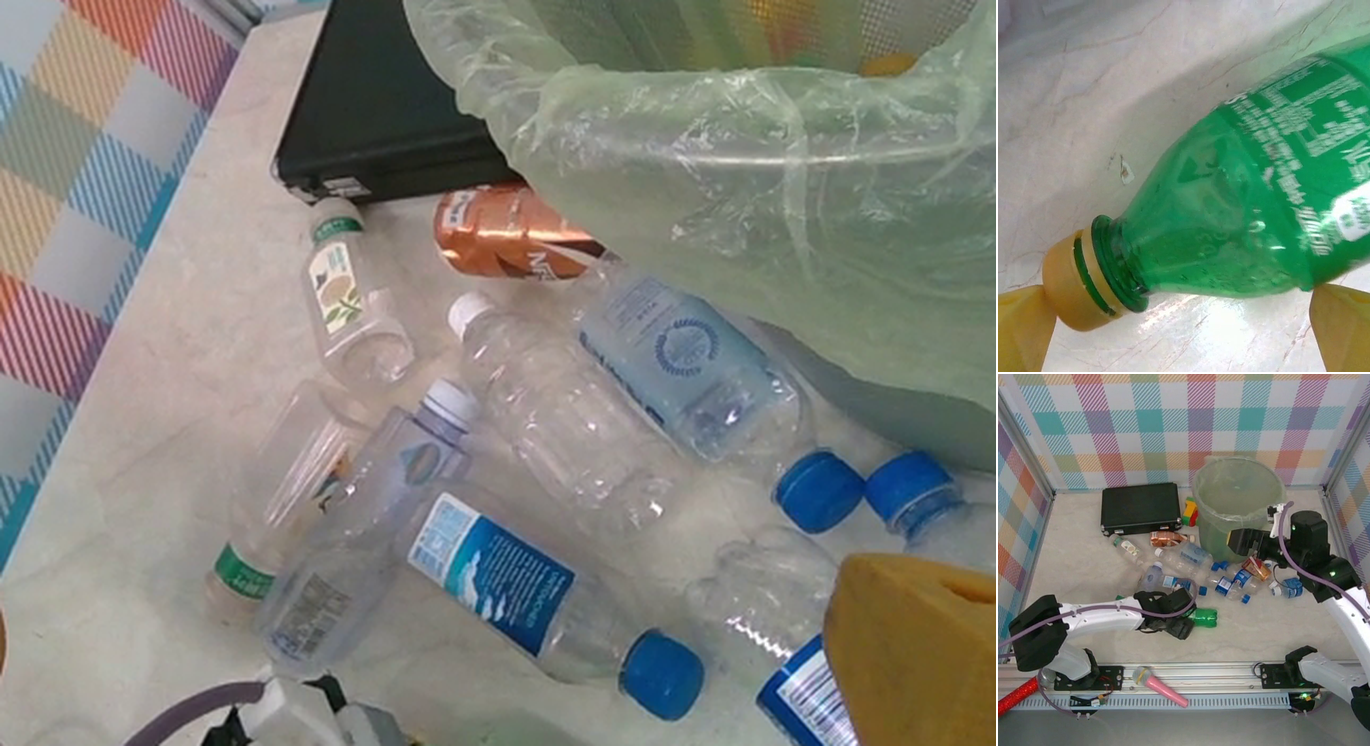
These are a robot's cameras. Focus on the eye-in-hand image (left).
* **claw alignment to the bin at (749, 209) (inches; count left and up as positive):** (-2, +1)
